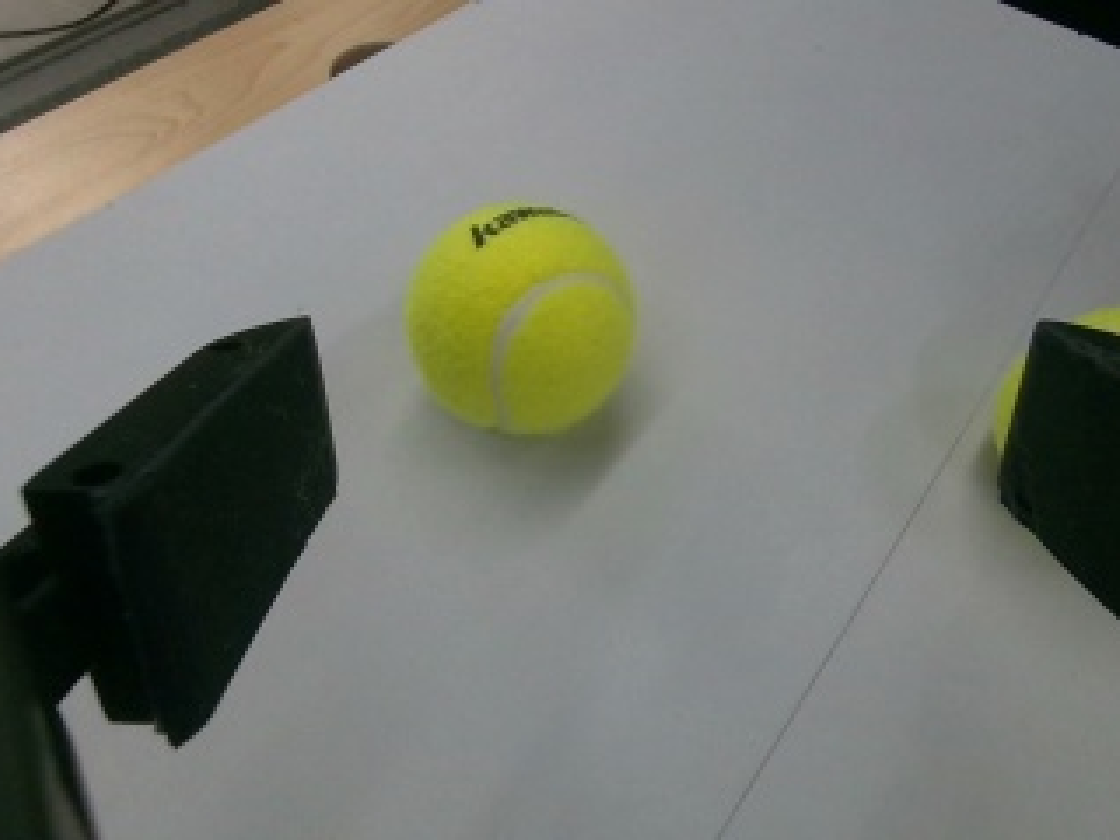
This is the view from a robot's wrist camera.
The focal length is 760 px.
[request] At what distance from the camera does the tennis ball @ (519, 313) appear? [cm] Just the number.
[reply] 19.3
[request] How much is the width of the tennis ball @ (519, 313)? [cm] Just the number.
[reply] 6.2
